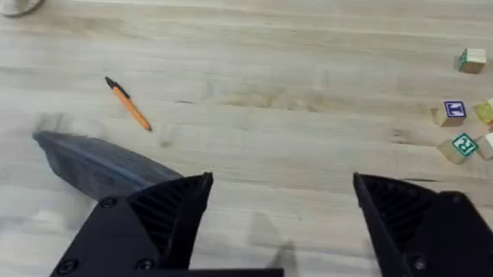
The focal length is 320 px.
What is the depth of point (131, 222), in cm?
12.9
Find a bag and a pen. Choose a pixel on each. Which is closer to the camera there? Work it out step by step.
Bag: at (95, 164), depth ≈ 42.2 cm
Pen: at (130, 104), depth ≈ 54.8 cm
Compare the depths: 42.2 < 54.8
Closer to the camera: bag
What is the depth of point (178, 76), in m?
0.577
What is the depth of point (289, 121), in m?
0.527
